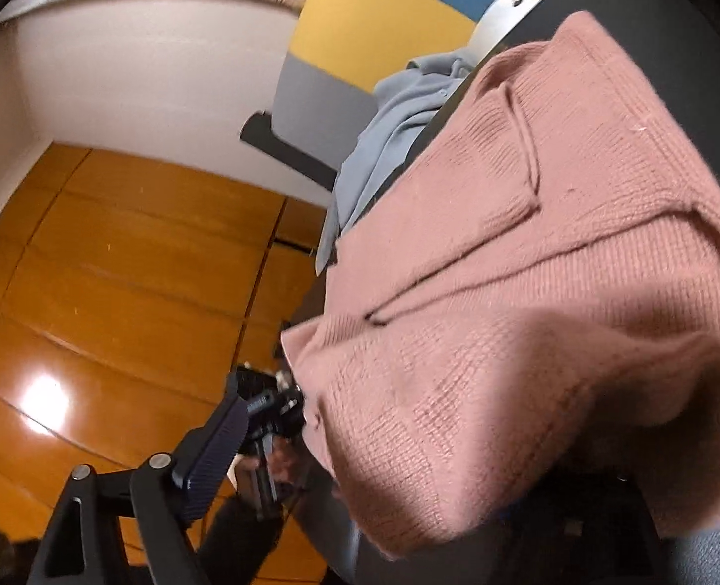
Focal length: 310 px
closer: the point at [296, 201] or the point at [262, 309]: The point at [262, 309]
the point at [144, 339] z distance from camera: 103.8 centimetres
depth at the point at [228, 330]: 122.0 centimetres
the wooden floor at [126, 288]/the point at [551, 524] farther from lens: The wooden floor at [126, 288]
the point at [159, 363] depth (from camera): 103.3 centimetres
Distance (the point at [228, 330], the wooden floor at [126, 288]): 53.9 centimetres
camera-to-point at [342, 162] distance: 106.8 centimetres
